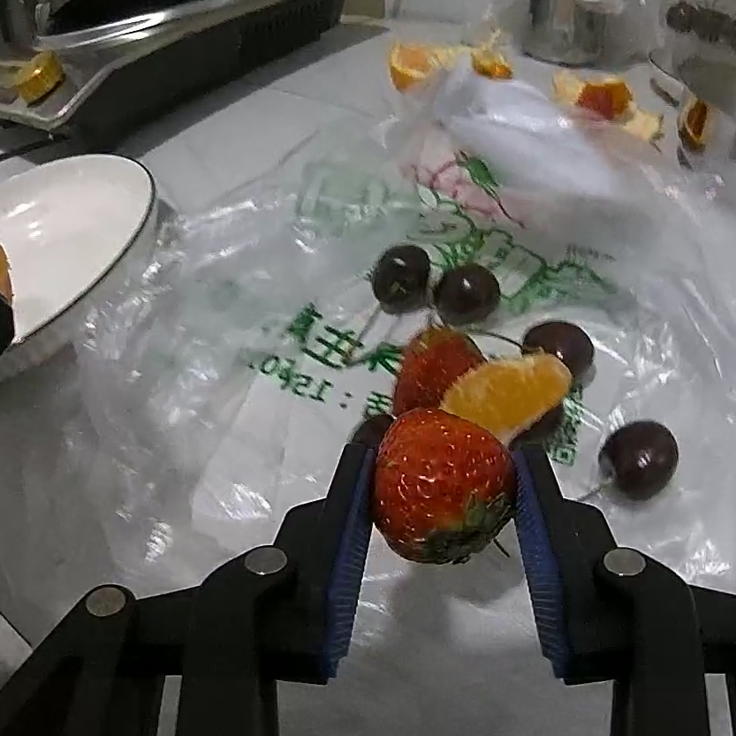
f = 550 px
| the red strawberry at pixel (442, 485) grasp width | 2.9 centimetres |
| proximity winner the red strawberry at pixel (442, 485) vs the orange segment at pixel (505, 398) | The red strawberry |
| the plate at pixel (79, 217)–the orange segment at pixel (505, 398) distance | 28.6 centimetres |
